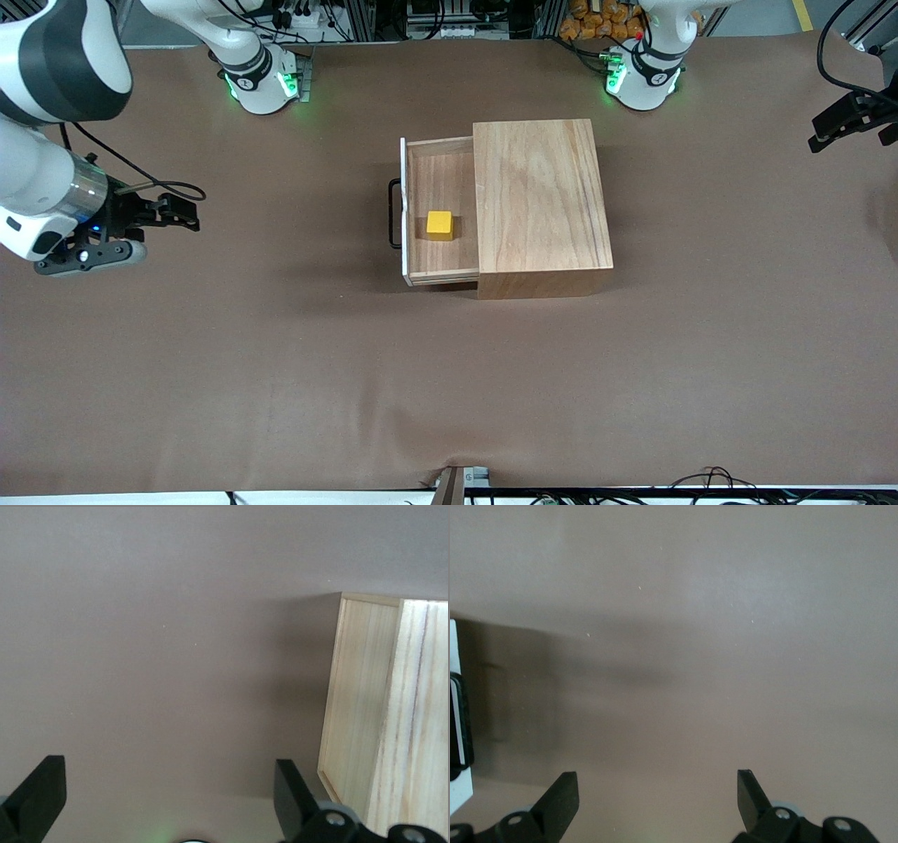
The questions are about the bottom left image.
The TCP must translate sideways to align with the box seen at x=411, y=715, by 28.0 cm to the right.
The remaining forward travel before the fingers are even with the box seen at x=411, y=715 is 26.8 cm.
